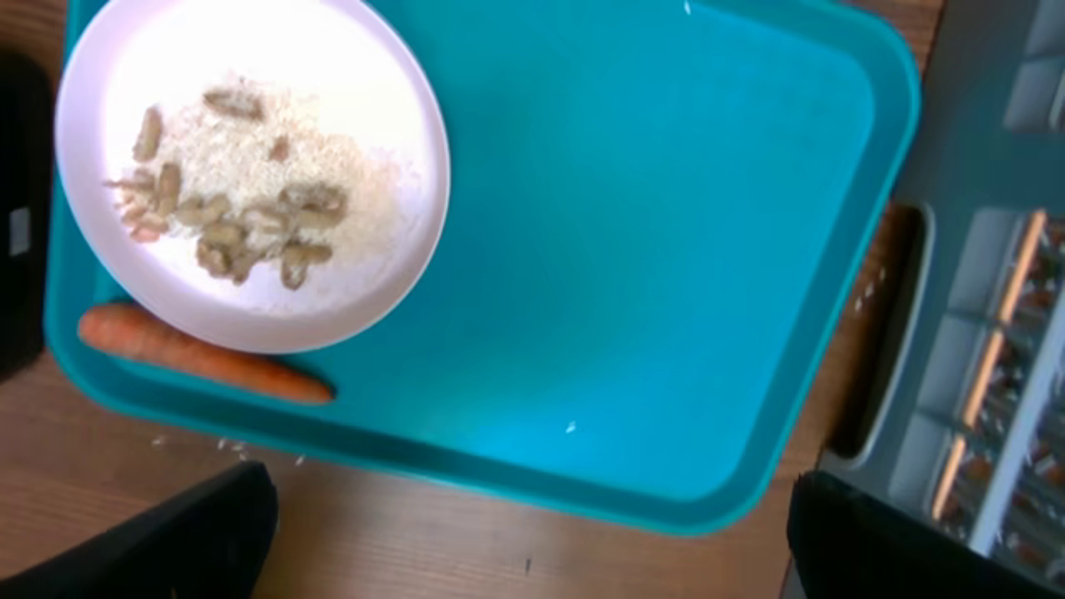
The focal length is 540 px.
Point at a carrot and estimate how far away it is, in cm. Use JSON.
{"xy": [120, 330], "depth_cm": 27.2}
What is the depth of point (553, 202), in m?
0.29
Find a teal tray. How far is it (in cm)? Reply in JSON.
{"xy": [578, 380], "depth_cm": 31.8}
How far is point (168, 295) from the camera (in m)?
0.28
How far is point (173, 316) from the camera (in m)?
0.28
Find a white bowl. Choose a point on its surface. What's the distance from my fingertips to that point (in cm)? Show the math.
Where the fingertips would meet: pixel (528, 492), depth ≈ 9.5 cm
White bowl: pixel (157, 49), depth ≈ 26.0 cm
Forward = object depth − fingertip depth = 26.0 − 9.5 = 16.5 cm
Right of the fingertips ≈ -18.2 cm
Down from the fingertips ≈ -15.6 cm
Total distance = √(forward² + right² + down²) = √(16.5² + (-18.2)² + (-15.6)²) = 29.1 cm
